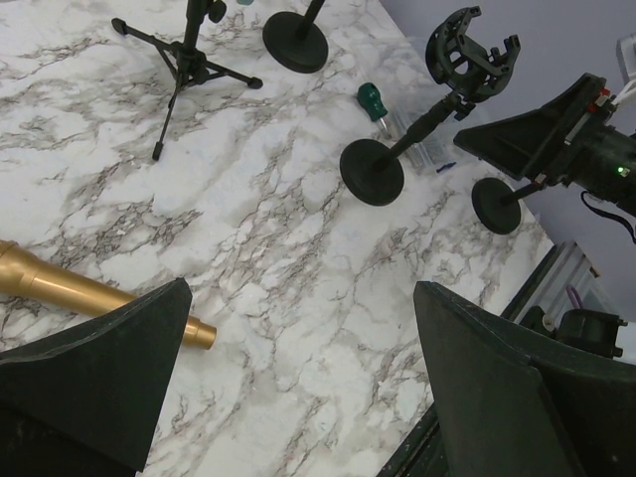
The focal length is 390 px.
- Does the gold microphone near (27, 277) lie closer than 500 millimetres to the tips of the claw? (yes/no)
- yes
